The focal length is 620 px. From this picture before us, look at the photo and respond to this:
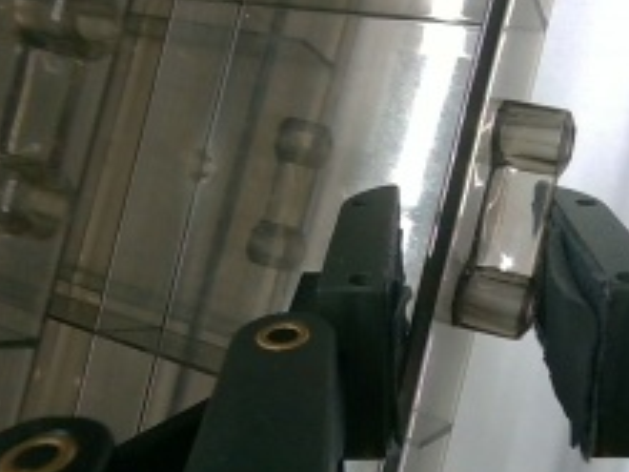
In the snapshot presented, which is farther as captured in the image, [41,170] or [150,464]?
[41,170]

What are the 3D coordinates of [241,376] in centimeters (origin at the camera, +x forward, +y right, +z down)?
(7.0, -0.8, 1.5)

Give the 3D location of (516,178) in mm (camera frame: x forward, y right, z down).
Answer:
(94, 32, -9)

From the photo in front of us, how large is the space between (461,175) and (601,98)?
68mm

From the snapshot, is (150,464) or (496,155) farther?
(496,155)

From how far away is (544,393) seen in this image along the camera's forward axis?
13.8cm

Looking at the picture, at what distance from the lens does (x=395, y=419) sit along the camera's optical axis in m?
0.085

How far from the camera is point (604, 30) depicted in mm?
140

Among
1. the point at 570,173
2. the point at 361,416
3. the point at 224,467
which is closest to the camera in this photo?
the point at 224,467

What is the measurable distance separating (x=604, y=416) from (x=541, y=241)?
0.029 metres

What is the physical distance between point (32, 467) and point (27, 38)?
0.057 metres

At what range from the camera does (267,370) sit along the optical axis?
0.070m

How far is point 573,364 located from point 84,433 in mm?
59

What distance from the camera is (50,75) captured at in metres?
0.092

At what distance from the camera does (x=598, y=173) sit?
5.41 inches

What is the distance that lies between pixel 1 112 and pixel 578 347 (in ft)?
0.274

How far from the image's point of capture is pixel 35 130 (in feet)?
0.299

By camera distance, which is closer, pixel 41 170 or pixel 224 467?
pixel 224 467

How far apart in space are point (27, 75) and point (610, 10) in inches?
4.83

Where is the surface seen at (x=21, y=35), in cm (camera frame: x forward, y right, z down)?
(9.2, -3.8, -2.7)

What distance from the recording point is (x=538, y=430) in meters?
0.137

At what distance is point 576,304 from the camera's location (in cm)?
7.9

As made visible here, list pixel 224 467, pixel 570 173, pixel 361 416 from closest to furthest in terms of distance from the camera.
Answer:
1. pixel 224 467
2. pixel 361 416
3. pixel 570 173
